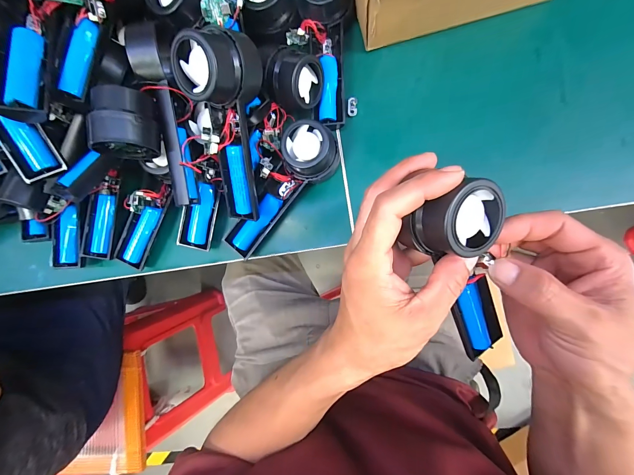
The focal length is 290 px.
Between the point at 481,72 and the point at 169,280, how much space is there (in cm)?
116.2

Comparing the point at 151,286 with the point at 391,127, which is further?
the point at 151,286

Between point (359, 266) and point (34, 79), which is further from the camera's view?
point (34, 79)

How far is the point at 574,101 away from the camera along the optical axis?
0.296m

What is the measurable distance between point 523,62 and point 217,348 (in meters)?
0.978

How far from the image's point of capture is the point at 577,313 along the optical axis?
0.556 feet

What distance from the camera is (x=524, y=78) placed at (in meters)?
0.305

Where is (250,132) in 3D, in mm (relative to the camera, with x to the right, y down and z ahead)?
(-68, -107, 295)

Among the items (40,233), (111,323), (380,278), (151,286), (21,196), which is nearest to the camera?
(380,278)

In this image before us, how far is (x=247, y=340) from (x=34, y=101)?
39.2cm

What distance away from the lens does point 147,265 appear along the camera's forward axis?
337 mm

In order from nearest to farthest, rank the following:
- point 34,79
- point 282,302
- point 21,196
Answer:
1. point 34,79
2. point 21,196
3. point 282,302

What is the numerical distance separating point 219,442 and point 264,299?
22.6 centimetres

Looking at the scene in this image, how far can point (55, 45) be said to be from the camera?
0.245 metres

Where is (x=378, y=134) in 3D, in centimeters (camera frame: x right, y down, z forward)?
(6.8, -11.4, 32.2)

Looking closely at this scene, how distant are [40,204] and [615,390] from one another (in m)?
0.501

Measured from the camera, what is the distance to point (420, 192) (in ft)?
0.543

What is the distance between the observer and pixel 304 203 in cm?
33.2

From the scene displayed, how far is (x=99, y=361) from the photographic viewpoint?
0.543m

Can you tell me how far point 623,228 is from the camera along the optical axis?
0.896 meters

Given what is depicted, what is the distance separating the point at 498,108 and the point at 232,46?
0.897 ft

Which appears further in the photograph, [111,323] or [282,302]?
[111,323]

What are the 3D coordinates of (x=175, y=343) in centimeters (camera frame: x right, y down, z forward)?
(-51.7, 38.6, 105.1)
